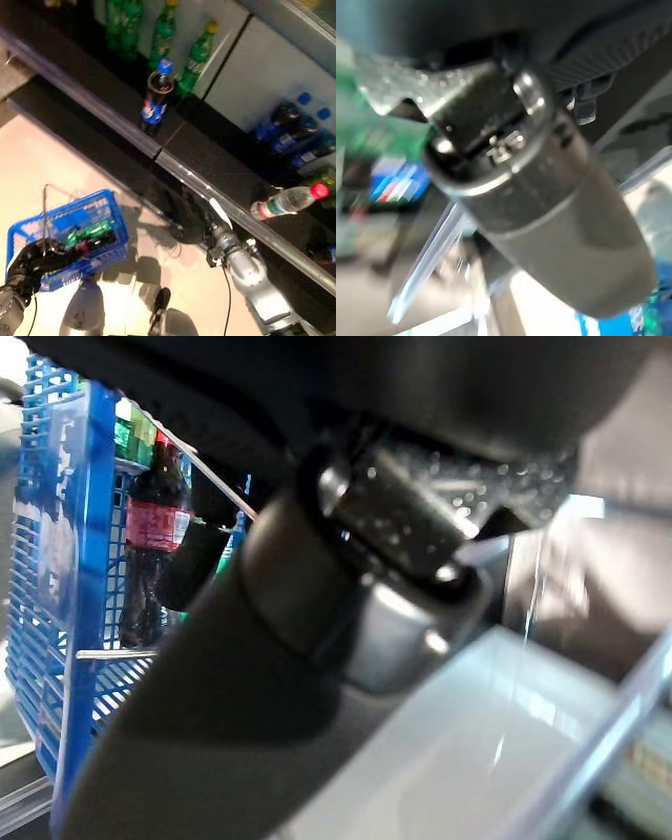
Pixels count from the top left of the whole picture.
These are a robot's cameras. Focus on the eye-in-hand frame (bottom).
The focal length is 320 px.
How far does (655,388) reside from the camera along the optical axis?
649 mm

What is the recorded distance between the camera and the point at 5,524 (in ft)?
1.341

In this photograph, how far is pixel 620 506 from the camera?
752 millimetres

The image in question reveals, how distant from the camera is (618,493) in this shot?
75.2 centimetres

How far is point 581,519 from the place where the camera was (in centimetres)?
83.2

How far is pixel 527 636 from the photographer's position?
1.000 m

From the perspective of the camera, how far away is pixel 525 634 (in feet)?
3.225

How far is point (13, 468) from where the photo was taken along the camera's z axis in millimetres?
394

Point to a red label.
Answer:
[152,531]
